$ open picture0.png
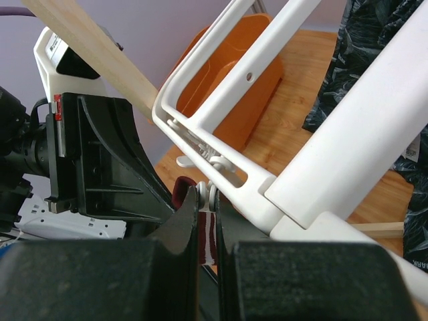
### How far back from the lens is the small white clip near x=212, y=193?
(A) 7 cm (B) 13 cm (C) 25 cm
B

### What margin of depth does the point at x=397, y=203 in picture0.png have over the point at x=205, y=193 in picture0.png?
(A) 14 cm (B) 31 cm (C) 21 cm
B

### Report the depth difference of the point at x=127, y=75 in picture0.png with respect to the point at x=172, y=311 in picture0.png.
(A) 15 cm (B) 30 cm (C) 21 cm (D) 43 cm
A

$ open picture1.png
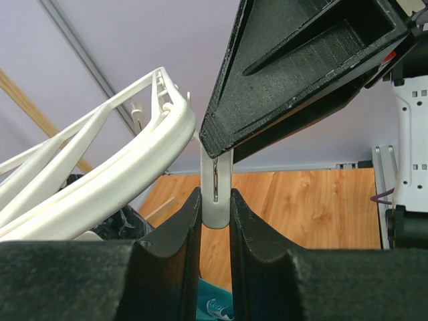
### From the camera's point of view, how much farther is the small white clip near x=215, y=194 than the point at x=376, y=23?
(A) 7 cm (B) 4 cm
B

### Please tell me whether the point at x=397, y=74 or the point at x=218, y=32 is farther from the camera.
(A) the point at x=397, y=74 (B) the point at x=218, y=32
B

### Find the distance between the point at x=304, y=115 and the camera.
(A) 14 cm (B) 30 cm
A

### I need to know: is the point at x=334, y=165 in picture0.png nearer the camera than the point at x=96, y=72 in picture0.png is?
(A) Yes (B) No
A

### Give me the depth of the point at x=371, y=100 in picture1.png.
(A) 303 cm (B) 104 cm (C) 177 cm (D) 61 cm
D

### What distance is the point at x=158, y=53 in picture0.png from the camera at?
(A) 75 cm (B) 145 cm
A

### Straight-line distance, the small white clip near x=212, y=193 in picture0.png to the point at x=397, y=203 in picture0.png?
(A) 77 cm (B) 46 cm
B

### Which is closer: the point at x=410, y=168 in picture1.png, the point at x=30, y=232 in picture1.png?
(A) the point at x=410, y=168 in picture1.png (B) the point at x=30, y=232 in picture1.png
B

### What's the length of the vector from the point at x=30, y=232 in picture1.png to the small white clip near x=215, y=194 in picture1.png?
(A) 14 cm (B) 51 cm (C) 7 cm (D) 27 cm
C

